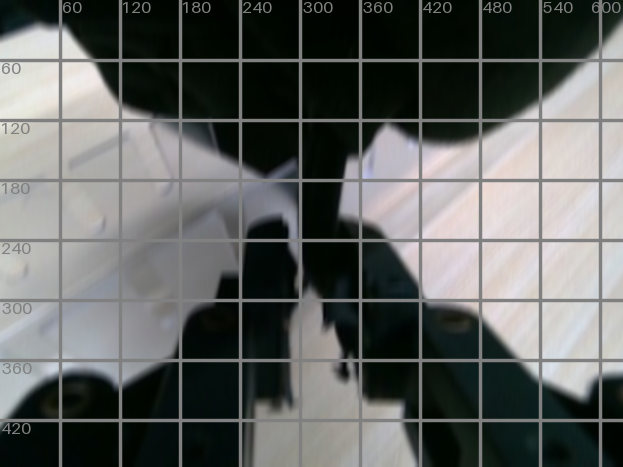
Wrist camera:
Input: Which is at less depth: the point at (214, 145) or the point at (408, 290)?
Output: The point at (408, 290).
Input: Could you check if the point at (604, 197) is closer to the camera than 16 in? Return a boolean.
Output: True
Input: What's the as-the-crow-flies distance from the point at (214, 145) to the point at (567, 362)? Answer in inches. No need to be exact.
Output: About 8 in.
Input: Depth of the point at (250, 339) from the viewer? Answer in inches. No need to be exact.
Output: About 3 in.
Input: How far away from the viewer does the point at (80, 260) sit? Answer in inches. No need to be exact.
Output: About 8 in.
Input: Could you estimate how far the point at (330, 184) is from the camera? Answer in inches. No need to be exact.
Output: About 3 in.
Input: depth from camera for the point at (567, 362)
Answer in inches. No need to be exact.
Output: About 8 in.
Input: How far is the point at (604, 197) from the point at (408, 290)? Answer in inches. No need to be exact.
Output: About 9 in.
